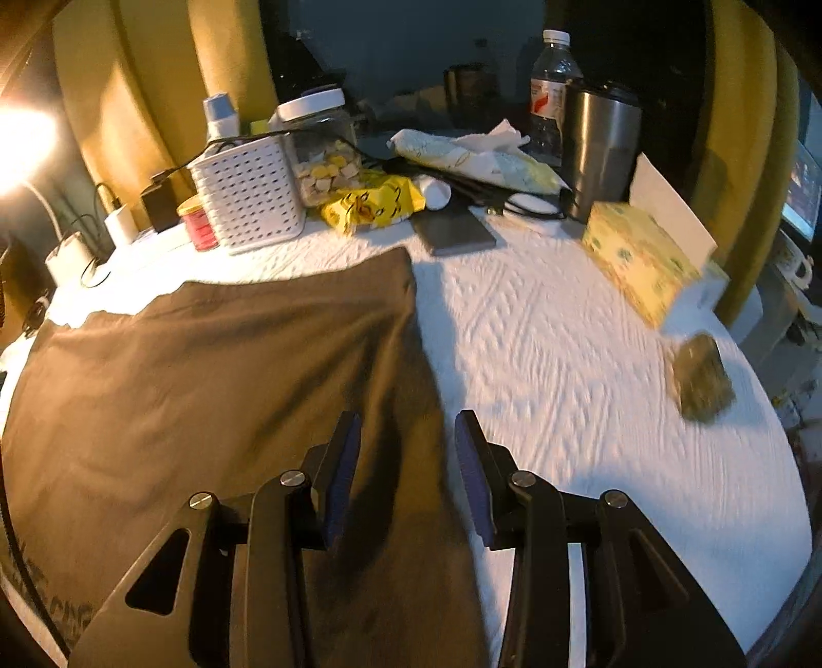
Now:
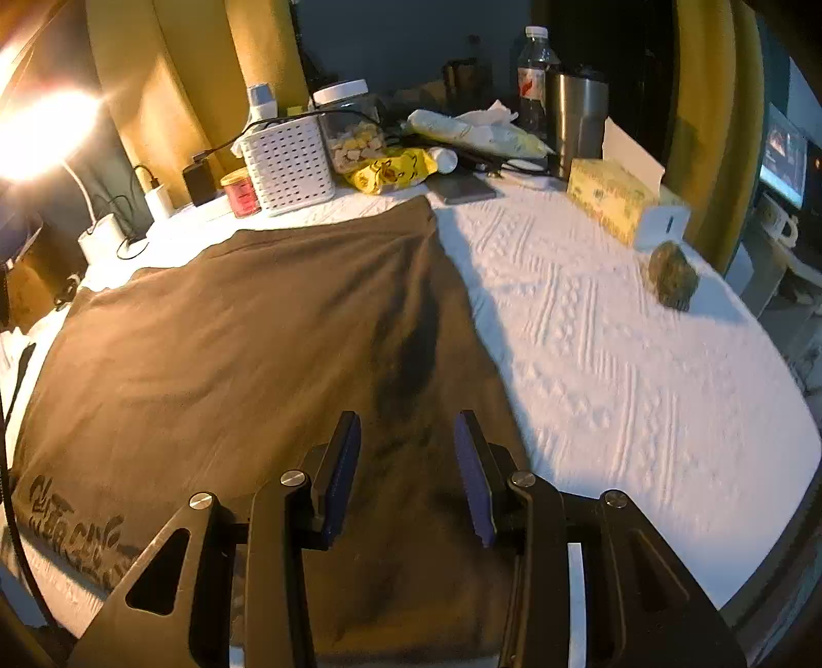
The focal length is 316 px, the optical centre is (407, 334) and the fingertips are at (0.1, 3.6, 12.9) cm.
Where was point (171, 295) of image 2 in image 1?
[114, 361]
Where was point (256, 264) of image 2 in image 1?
[200, 331]
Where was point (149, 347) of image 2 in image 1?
[96, 424]
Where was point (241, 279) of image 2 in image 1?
[185, 350]
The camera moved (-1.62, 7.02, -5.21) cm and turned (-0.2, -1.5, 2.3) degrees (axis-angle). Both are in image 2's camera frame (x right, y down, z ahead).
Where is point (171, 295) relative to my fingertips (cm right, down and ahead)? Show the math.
In image 1: (114, 361)
Lens distortion: too large to triangulate
Estimated depth ≈ 24.2 cm
Right of the camera ≈ -22.9 cm
Down from the camera ≈ -3.8 cm
From the fingertips = (right, down, depth) - fingertips = (-22.9, -3.8, 24.2) - (0.1, 3.6, 12.9) = (-23.0, -7.4, 11.3) cm
Would closing now pinch that exact spot? no
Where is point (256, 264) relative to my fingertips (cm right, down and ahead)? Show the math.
In image 1: (200, 331)
Lens distortion: too large to triangulate
Estimated depth ≈ 24.9 cm
Right of the camera ≈ -13.2 cm
Down from the camera ≈ -6.2 cm
From the fingertips = (right, down, depth) - fingertips = (-13.2, -6.2, 24.9) - (0.1, 3.6, 12.9) = (-13.3, -9.8, 12.0) cm
Would closing now pinch that exact spot? no
